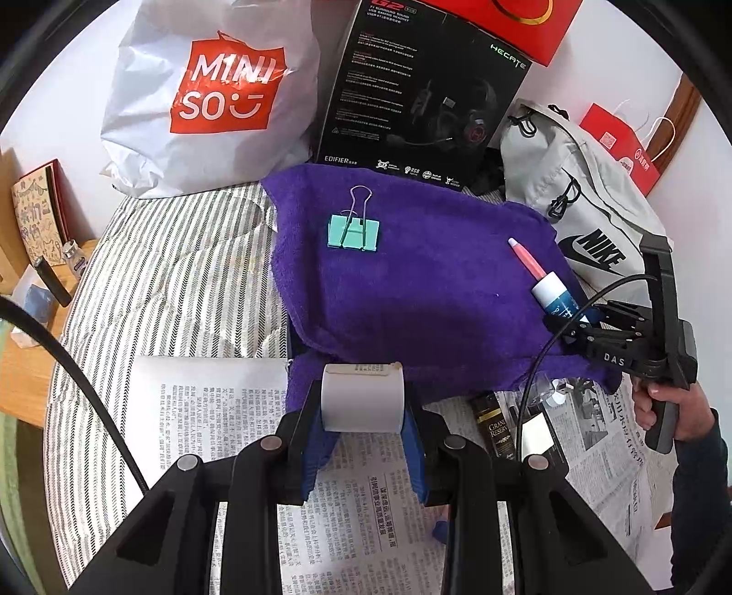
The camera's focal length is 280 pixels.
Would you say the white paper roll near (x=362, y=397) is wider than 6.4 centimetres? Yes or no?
no

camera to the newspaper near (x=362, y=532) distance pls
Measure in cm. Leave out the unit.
12.6

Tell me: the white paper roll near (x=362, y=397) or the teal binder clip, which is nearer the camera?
white paper roll

